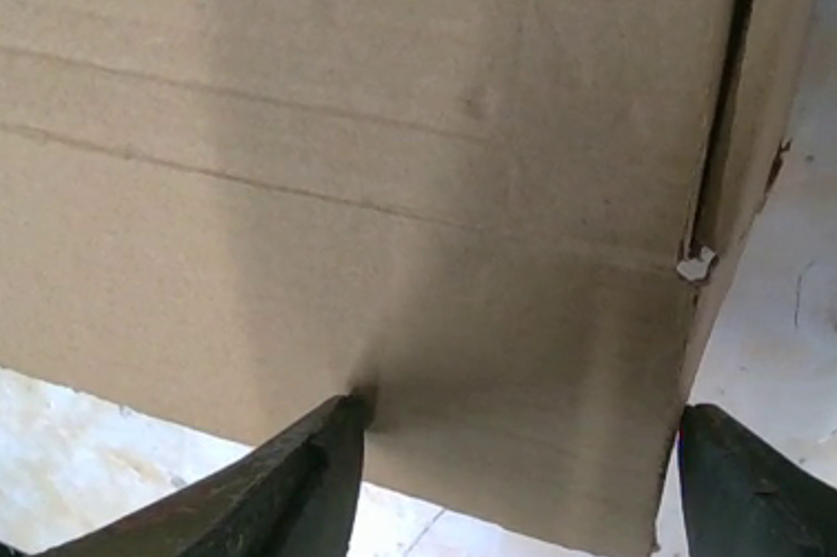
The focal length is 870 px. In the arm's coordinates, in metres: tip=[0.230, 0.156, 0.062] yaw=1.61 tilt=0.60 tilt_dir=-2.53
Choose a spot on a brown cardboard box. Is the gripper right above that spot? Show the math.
Brown cardboard box: at (254, 92)
Going straight down, the gripper lands at: (510, 427)
Offset right in the image ≈ -0.035 m
Offset up in the image ≈ 0.056 m
Image right, in the arm's axes = (cos(yaw), sin(yaw)) = (cos(1.61), sin(1.61)) = (-0.039, 0.999)
Image up, in the arm's axes = (-sin(yaw), cos(yaw)) = (-0.999, -0.039)
Move = offset right × image right + offset up × image up = -0.035 × (-0.039, 0.999) + 0.056 × (-0.999, -0.039) = (-0.055, -0.037) m
New position = tip + move = (0.230, 0.156) + (-0.055, -0.037) = (0.175, 0.119) m
Length of the move = √((-0.055)² + (-0.037)²) = 0.066 m
Lined up (within 0.02 m)? 0.066 ≥ 0.02, so no
